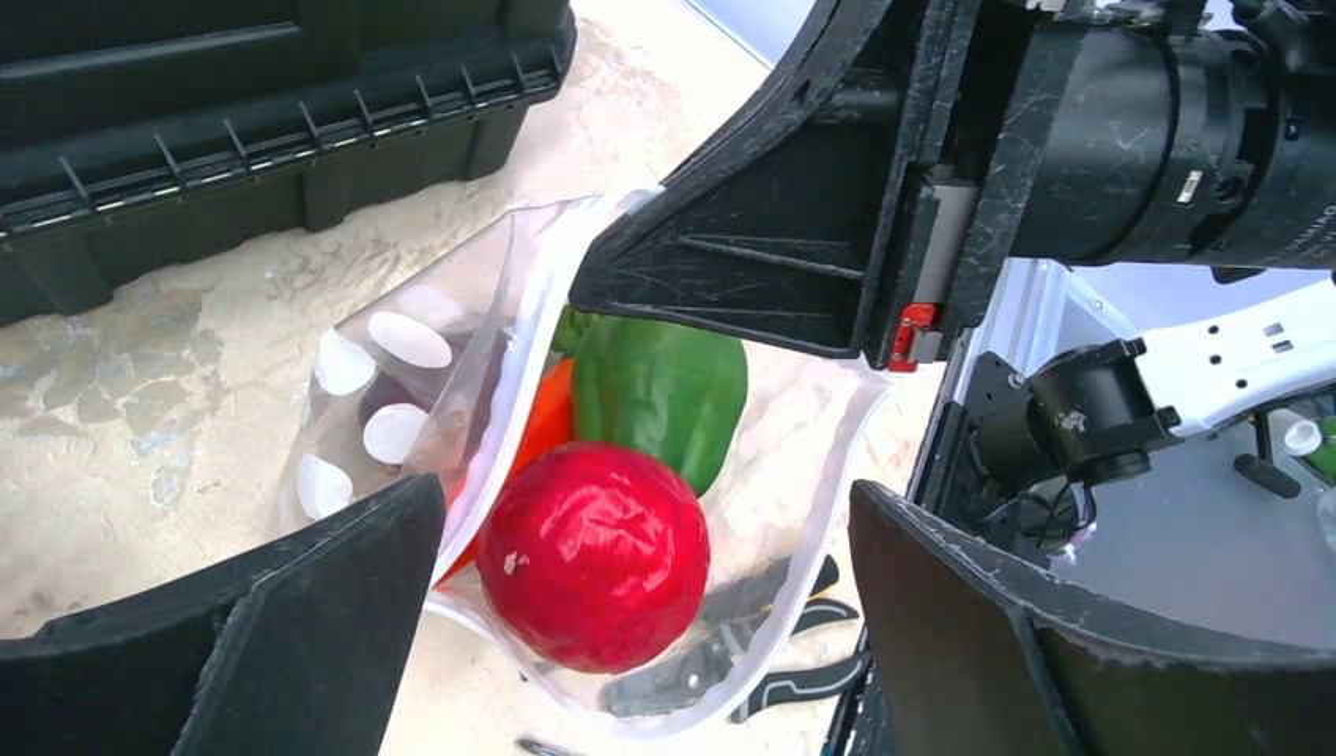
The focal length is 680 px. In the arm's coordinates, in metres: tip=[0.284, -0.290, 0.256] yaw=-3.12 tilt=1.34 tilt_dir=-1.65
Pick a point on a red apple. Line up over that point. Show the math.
Red apple: pixel (596, 550)
Where the gripper would land: (581, 545)
Gap right in the image ≈ 0.004 m
Gap up in the image ≈ -0.001 m
Image right, in the arm's axes = (cos(yaw), sin(yaw)) = (cos(-3.12), sin(-3.12)) = (-1.000, -0.022)
Image up, in the arm's axes = (-sin(yaw), cos(yaw)) = (0.022, -1.000)
Move = gap right * image right + gap up * image up = 0.004 * (-1.000, -0.022) + (-0.001) * (0.022, -1.000) = (-0.004, 0.001) m
New position = tip + move = (0.284, -0.290) + (-0.004, 0.001) = (0.280, -0.289) m
Distance to move = sqrt((-0.004)^2 + 0.001^2) = 0.004 m
Already lined up (within 0.02 m)? 0.004 < 0.02, so yes
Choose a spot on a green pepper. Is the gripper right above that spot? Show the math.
Green pepper: pixel (659, 386)
Where the gripper would land: (581, 545)
Gap right in the image ≈ 0.040 m
Gap up in the image ≈ 0.079 m
Image right, in the arm's axes = (cos(yaw), sin(yaw)) = (cos(-3.12), sin(-3.12)) = (-1.000, -0.022)
Image up, in the arm's axes = (-sin(yaw), cos(yaw)) = (0.022, -1.000)
Move = gap right * image right + gap up * image up = 0.040 * (-1.000, -0.022) + 0.079 * (0.022, -1.000) = (-0.038, -0.080) m
New position = tip + move = (0.284, -0.290) + (-0.038, -0.080) = (0.246, -0.370) m
Distance to move = sqrt((-0.038)^2 + (-0.080)^2) = 0.089 m
Lined up (within 0.02 m)? 0.089 >= 0.02, so no
